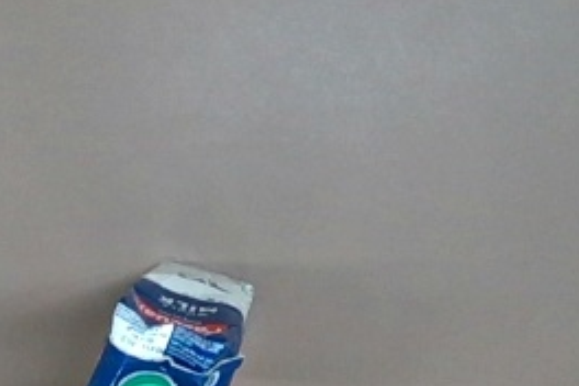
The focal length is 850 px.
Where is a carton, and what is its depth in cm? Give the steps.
Pixel: (167, 356)
Opposite edges: (109, 326), (233, 372)
Span in the image = √((233 − 109)² + (372 − 326)²) = 132 px
Actual span ≈ 7.3 cm
Depth = focal length × actual span / span in the image = 850 × 7.3 / 132 = 47.0 cm
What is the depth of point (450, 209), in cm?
63.1
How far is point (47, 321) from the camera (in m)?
0.651
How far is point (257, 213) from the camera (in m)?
0.637
